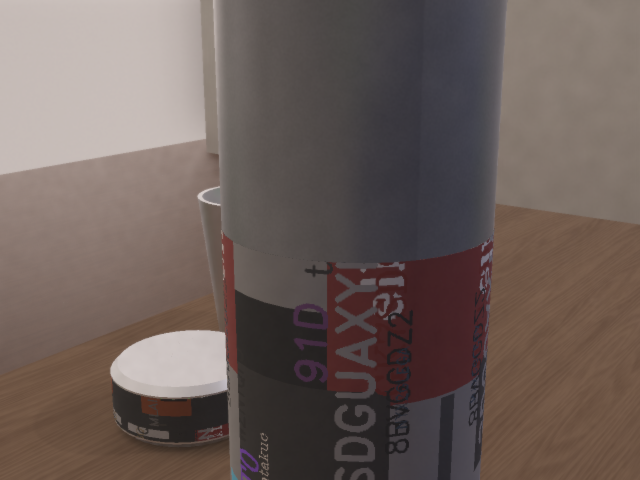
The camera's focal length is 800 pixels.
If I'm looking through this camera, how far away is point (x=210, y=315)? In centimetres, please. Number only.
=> 61.0
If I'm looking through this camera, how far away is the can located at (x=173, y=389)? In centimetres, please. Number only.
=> 41.5
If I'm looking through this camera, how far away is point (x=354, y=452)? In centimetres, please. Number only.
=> 23.7
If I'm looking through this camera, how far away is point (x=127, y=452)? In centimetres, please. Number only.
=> 42.1
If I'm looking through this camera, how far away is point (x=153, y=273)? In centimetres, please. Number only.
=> 314.0
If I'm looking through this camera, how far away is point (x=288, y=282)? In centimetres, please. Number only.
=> 22.8
